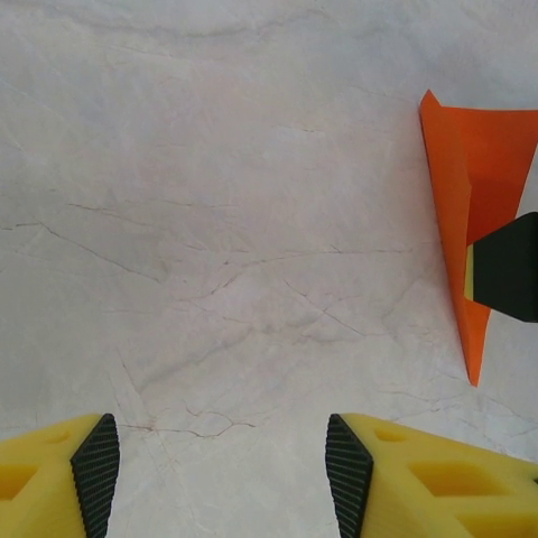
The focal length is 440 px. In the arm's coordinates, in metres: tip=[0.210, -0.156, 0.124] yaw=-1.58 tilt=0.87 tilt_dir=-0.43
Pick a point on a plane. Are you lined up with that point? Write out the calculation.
Plane: at (482, 168)
Spot straight below the gripper: (106, 426)
Gap right in the image: about 0.247 m
Gap up in the image: about 0.170 m
Image right, in the arm's axes = (cos(yaw), sin(yaw)) = (cos(-1.58), sin(-1.58)) = (-0.009, -1.000)
Image up, in the arm's axes = (-sin(yaw), cos(yaw)) = (1.000, -0.009)
Move = gap right * image right + gap up * image up = 0.247 * (-0.009, -1.000) + 0.170 * (1.000, -0.009) = (0.168, -0.249) m
New position = tip + move = (0.210, -0.156) + (0.168, -0.249) = (0.378, -0.405) m
Distance to move = sqrt(0.168^2 + (-0.249)^2) = 0.300 m
Lined up (within 0.02 m)? 0.300 >= 0.02, so no
